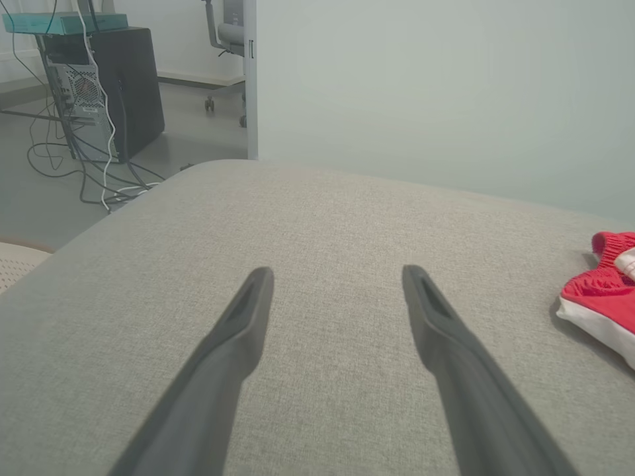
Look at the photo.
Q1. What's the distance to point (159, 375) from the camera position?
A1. Close to 0.21 metres.

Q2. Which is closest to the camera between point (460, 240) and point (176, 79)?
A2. Point (460, 240) is the nearer one.

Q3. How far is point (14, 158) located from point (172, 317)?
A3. 1.73 metres

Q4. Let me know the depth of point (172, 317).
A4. 0.24 metres.

